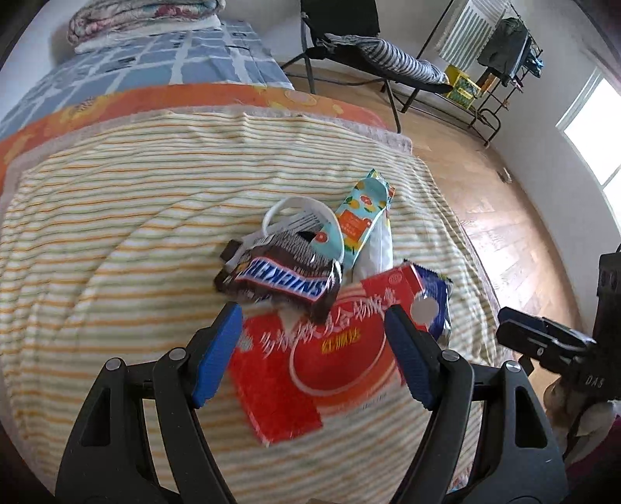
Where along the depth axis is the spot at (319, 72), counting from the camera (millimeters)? 1337 millimeters
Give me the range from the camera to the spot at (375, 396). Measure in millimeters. 127 millimeters
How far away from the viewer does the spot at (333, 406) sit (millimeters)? 119 millimeters
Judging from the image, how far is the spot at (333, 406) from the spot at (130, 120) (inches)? 13.3 inches
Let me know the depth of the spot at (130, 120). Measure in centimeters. 19.0 centimeters
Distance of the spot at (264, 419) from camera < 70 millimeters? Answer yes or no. No
